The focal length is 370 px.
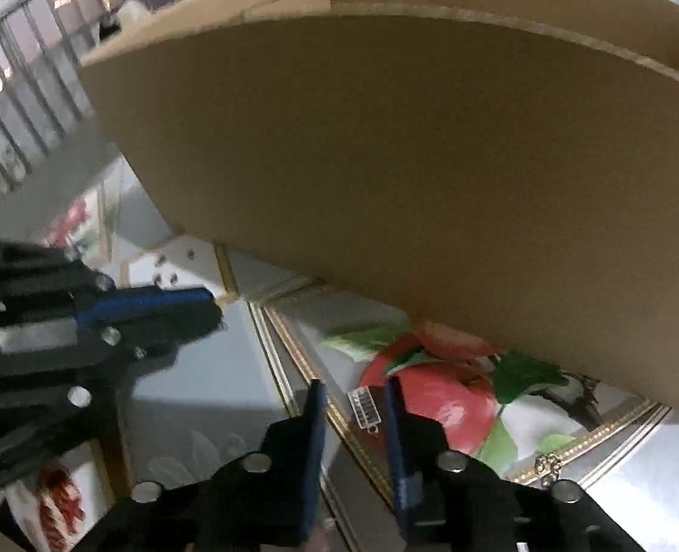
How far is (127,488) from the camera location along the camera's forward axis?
119mm

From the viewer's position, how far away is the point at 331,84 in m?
0.073

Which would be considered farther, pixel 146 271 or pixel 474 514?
pixel 146 271

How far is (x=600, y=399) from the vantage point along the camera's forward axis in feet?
0.357

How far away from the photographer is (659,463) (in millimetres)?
87

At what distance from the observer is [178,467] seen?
12.3 centimetres

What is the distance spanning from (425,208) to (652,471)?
0.128 m

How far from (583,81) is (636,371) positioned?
0.333 feet

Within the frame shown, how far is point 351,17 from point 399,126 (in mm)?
26

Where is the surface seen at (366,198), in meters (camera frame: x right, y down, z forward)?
(0.007, -0.021, 0.101)

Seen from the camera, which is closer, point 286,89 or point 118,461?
point 286,89

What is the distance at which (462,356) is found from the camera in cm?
13.2

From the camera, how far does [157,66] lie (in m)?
0.092

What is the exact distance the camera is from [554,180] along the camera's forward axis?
0.210 feet

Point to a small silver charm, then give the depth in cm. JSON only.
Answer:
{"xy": [365, 409], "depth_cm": 12.7}

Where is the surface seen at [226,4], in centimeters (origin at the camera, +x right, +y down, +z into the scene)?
(-7.0, -16.5, 17.4)

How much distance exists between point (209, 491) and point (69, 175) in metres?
1.932

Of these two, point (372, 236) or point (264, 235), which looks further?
point (264, 235)
